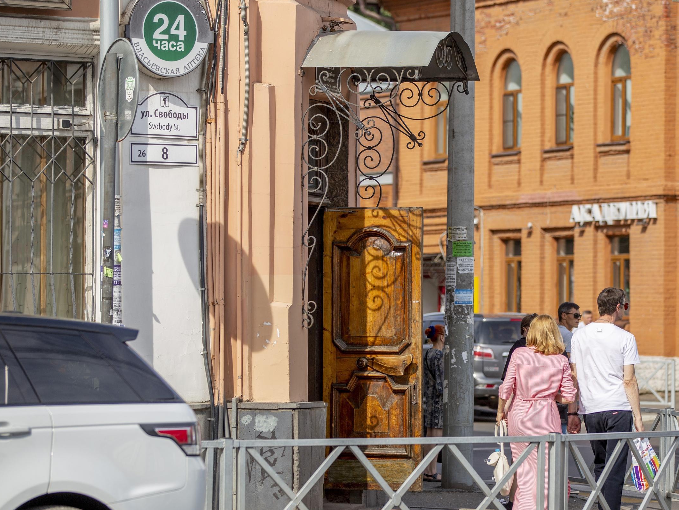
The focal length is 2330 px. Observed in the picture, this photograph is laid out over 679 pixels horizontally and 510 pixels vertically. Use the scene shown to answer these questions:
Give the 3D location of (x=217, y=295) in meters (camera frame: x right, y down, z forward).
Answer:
(-0.94, 0.31, 17.82)

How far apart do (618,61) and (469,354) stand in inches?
1320

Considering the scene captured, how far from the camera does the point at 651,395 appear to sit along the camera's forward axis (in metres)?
49.0

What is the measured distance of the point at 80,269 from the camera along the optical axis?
18420 millimetres

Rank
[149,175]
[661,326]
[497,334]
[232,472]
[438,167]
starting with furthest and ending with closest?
1. [438,167]
2. [661,326]
3. [497,334]
4. [149,175]
5. [232,472]

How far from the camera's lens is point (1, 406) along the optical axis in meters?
11.1

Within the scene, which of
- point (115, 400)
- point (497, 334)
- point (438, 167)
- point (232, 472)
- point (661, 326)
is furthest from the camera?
point (438, 167)

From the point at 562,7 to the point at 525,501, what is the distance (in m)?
41.5

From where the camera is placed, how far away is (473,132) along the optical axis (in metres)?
22.8

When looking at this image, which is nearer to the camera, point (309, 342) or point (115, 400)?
point (115, 400)

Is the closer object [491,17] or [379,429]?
[379,429]

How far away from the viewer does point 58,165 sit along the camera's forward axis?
60.7 feet

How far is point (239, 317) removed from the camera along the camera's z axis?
1787 cm

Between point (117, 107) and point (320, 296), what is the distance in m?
6.18

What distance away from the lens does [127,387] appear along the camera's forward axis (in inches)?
463

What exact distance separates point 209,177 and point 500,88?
42.6 meters

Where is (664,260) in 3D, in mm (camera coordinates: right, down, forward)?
(7266, 132, 52199)

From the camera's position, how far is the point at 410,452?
19.8 m

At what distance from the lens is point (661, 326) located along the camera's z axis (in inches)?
2059

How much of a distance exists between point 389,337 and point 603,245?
118ft

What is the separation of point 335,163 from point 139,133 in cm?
387

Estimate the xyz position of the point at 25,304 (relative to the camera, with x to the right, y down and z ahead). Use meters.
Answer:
(-2.44, 0.38, 18.17)

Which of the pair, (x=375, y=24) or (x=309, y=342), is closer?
(x=309, y=342)
